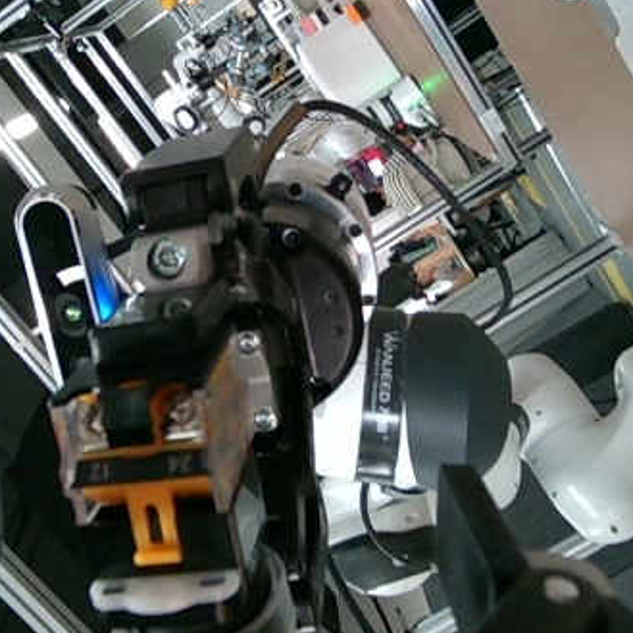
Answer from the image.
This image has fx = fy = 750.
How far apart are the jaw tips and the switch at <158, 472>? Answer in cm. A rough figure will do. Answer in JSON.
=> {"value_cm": 2}
